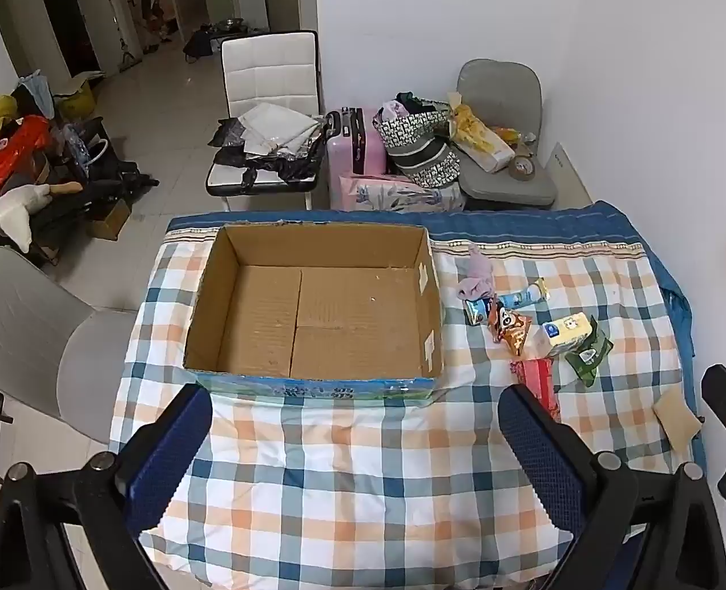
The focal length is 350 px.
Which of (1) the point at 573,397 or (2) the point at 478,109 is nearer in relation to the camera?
(1) the point at 573,397

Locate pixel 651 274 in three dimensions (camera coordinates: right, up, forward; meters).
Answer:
(0.645, 0.038, 0.584)

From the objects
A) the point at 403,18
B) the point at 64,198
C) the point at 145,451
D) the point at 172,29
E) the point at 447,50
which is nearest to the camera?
the point at 145,451

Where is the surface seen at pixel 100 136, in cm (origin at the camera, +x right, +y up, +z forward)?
(-167.5, 100.1, 160.0)

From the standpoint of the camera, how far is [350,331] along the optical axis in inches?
21.66

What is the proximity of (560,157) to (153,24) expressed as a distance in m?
5.159

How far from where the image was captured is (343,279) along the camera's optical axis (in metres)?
0.598

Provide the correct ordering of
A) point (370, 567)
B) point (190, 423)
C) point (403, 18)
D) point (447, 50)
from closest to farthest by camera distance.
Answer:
1. point (190, 423)
2. point (370, 567)
3. point (403, 18)
4. point (447, 50)

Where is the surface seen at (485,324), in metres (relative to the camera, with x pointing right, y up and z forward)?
(0.207, -0.051, 0.563)

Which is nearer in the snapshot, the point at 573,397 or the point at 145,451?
the point at 145,451

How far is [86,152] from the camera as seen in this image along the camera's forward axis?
1450 mm

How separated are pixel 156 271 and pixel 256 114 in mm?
903

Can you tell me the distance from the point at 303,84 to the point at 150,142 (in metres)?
1.524

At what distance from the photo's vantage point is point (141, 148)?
1957 millimetres

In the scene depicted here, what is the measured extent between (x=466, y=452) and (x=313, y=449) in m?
0.217

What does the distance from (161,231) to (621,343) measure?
190.3 cm

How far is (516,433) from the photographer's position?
0.103m

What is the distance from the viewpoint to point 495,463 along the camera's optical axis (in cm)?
45.0

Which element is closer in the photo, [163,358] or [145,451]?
[145,451]

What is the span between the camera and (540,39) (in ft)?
3.146

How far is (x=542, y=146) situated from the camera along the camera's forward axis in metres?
1.284

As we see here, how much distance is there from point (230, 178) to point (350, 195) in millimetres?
452

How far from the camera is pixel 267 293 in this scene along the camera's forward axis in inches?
22.78
